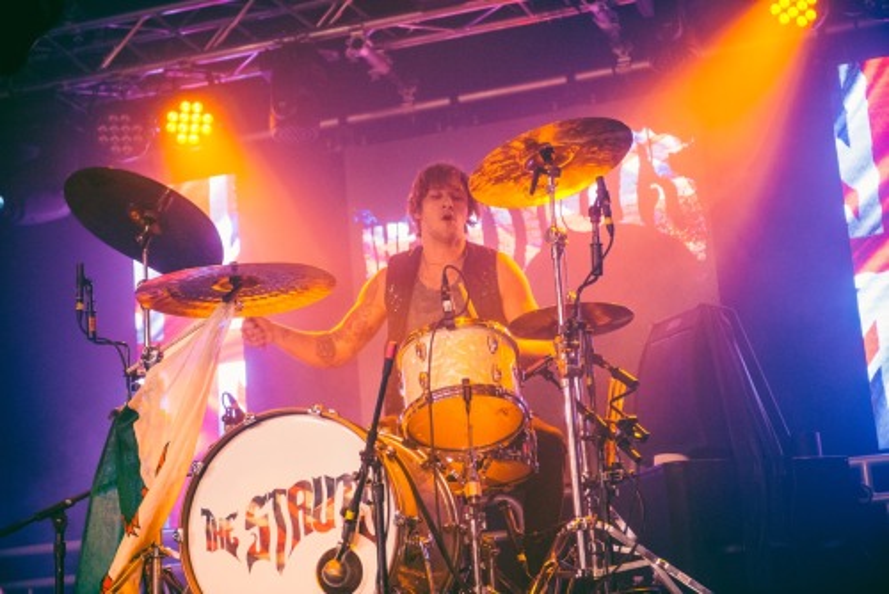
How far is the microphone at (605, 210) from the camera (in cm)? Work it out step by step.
Opposite edges: (600, 177), (612, 236)
True span across the line of sight ≈ 27.9 cm
Span in the image = √((612 - 600)² + (236 - 177)²) = 60 px
Focal length ≈ 960 px
Depth = focal length · true span / span in the image = 960 · 27.9 / 60 = 446.4 cm
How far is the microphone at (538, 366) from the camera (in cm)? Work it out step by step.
Opposite edges: (522, 372), (554, 372)
True span across the line of sight ≈ 15.5 cm
Span in the image = 554 - 522 = 32 px
Depth = focal length · true span / span in the image = 960 · 15.5 / 32 = 465.0 cm
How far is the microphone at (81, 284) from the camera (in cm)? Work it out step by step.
Opposite edges: (81, 262), (80, 311)
True span across the line of sight ≈ 23.9 cm
Span in the image = √((81 - 80)² + (311 - 262)²) = 49 px
Depth = focal length · true span / span in the image = 960 · 23.9 / 49 = 468.2 cm
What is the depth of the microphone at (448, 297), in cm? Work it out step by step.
Opposite edges: (446, 265), (448, 328)
True span across the line of sight ≈ 28.1 cm
Span in the image = √((448 - 446)² + (328 - 265)²) = 63 px
Depth = focal length · true span / span in the image = 960 · 28.1 / 63 = 428.2 cm
